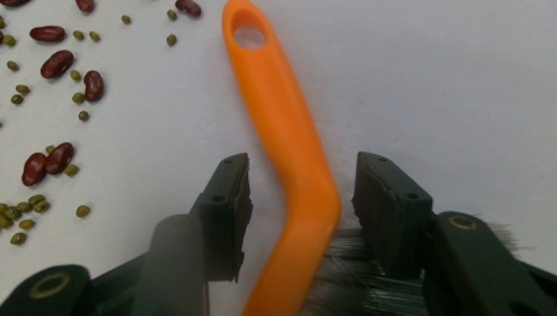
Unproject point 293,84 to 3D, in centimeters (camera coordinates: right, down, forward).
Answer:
(0.7, -3.0, 11.9)

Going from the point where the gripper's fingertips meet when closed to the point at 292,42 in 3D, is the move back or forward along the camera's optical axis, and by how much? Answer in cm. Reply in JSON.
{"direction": "forward", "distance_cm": 3.1}

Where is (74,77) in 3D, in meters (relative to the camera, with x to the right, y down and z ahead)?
(-0.097, -0.038, 0.134)

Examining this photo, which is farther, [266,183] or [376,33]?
[376,33]

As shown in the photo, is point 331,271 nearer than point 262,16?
Yes

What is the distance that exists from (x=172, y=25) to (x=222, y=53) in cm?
3.3

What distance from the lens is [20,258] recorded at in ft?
0.358

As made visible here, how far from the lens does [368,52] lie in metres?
0.141

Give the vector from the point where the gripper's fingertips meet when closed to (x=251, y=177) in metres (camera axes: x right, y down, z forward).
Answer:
(-0.020, 0.002, 0.007)

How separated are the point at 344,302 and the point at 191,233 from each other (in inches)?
1.94

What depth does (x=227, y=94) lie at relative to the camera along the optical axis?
133 mm

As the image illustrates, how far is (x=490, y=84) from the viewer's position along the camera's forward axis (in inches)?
5.25

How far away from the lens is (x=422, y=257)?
6.7cm

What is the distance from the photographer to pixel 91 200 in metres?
0.116

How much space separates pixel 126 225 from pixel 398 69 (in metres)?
0.139

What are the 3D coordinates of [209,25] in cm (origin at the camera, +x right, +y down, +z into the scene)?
(-3.5, -6.8, 14.7)

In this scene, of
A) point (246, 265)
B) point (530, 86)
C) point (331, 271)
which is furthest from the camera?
point (530, 86)

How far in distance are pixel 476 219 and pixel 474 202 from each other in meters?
0.060

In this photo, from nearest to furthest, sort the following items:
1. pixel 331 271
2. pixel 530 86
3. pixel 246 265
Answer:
pixel 331 271, pixel 246 265, pixel 530 86

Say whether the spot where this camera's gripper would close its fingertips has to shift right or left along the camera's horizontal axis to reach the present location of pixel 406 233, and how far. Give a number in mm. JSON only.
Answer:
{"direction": "right", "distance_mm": 22}

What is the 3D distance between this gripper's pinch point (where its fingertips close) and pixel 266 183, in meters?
0.016

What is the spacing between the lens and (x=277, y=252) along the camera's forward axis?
0.083 metres

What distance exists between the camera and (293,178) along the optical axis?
0.295 feet

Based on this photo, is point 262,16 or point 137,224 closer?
point 137,224

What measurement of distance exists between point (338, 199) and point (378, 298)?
0.030m

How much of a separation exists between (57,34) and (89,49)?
0.059 feet

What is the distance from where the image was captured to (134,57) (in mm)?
141
